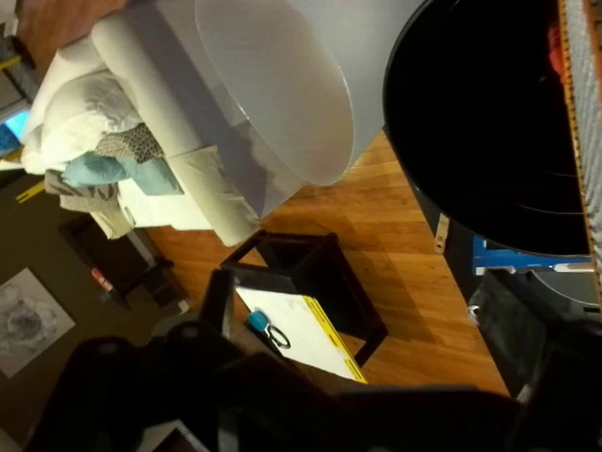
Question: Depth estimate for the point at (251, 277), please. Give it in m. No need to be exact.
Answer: 3.04 m

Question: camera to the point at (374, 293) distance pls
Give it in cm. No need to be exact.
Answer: 298 cm

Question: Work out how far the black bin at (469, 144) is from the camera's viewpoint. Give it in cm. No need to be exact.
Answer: 59 cm

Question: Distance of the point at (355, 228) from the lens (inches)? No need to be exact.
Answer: 107 in

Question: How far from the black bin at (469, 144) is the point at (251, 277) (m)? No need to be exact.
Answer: 2.55 m

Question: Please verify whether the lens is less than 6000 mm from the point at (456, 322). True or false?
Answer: true

